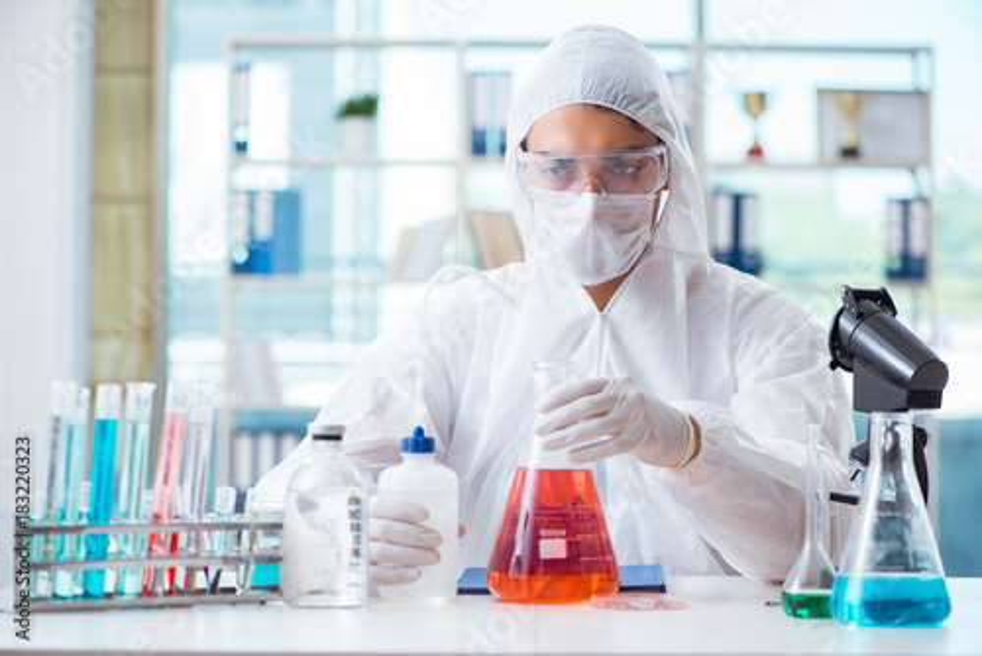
estimated depth of the blue object on table @ x=627, y=580: 1.65 metres.
measured depth of the test tube @ x=134, y=480: 1.49 metres.
the erlenmeyer flask @ x=552, y=525 camera distance: 1.52 metres.
